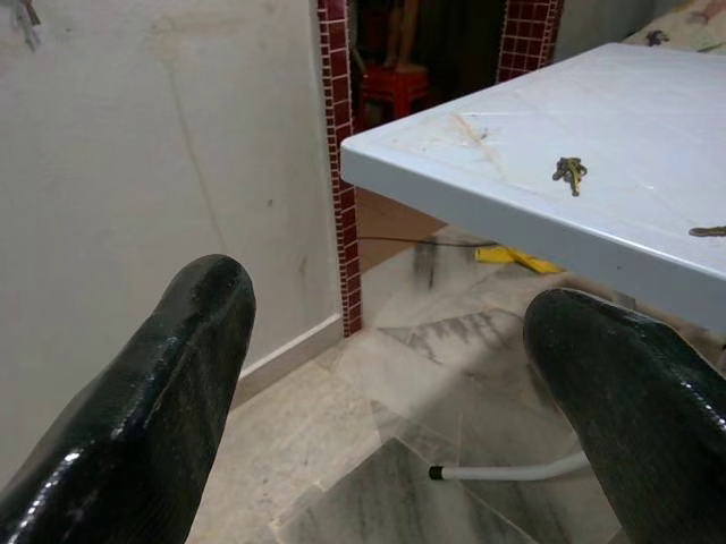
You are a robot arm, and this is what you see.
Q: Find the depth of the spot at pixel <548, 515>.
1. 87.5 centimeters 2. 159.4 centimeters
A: 1.
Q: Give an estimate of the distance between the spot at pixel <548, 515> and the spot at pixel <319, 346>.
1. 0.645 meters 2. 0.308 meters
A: 1.
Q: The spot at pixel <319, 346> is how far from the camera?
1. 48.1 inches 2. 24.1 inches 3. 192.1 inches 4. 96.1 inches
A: 1.
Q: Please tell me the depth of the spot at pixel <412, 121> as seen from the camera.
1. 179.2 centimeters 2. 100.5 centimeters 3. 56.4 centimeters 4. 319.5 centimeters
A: 3.
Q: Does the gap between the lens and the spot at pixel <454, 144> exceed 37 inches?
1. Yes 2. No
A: 2.
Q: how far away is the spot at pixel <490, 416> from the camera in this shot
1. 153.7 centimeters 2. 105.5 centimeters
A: 2.
